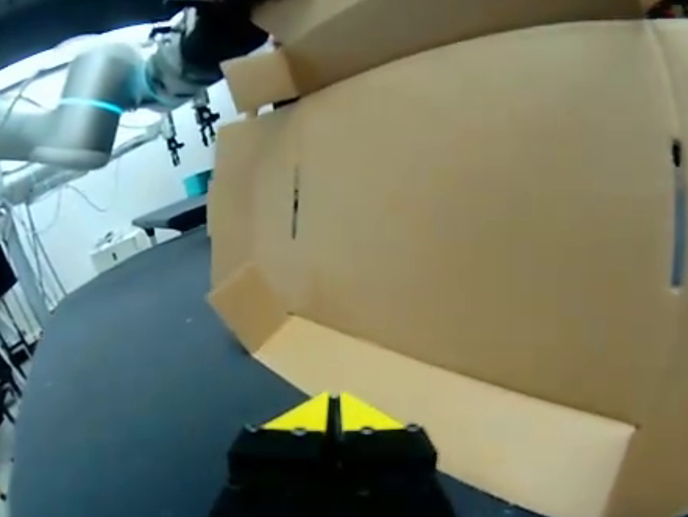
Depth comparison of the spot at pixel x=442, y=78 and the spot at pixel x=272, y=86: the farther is the spot at pixel x=272, y=86.
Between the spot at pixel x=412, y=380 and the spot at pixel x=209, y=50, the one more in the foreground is the spot at pixel x=412, y=380.
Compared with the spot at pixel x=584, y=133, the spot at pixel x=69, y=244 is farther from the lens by 1.993 meters.
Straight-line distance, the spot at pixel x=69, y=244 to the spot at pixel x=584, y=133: 3.138 meters.
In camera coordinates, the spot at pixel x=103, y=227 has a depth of 2.275 meters.
